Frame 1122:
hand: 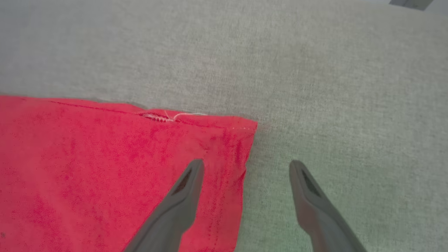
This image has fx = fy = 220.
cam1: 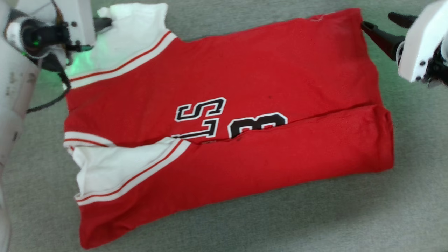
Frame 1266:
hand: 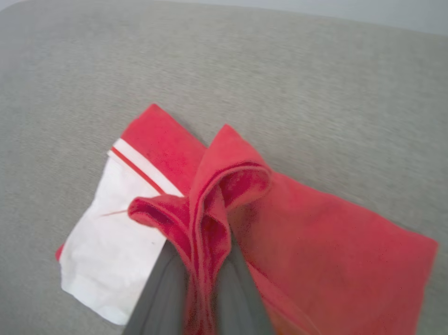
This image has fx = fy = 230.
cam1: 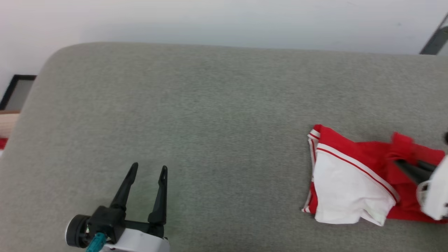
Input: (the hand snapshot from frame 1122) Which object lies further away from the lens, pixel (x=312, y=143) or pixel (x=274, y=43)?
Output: pixel (x=274, y=43)
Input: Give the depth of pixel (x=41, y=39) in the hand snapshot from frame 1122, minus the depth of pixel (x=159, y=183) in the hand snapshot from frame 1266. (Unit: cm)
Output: 2.9 cm
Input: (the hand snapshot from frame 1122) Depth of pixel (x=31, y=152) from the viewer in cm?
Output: about 15.8 cm
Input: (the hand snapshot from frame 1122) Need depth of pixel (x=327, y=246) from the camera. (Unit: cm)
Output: about 6.4 cm
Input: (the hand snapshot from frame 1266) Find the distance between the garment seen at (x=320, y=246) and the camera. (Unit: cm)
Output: about 17.1 cm
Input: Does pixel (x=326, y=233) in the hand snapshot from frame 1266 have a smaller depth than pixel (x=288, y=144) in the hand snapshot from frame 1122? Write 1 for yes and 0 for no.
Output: 0
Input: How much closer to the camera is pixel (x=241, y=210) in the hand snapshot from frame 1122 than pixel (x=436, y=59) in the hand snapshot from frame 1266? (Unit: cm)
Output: 10.4 cm
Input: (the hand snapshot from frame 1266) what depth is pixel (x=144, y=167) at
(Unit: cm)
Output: about 18.1 cm
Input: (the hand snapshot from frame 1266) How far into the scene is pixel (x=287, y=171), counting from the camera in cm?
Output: about 20.2 cm
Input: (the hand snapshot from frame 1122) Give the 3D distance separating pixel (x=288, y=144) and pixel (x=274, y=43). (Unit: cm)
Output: about 8.6 cm
